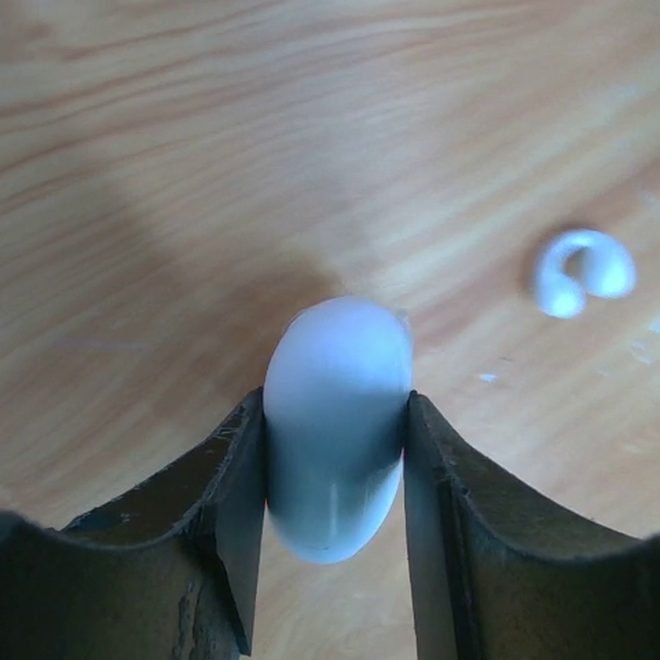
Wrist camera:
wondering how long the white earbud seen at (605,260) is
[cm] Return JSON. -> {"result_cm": 2.8}
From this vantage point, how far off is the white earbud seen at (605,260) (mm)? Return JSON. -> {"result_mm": 170}
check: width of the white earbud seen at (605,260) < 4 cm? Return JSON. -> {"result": true}
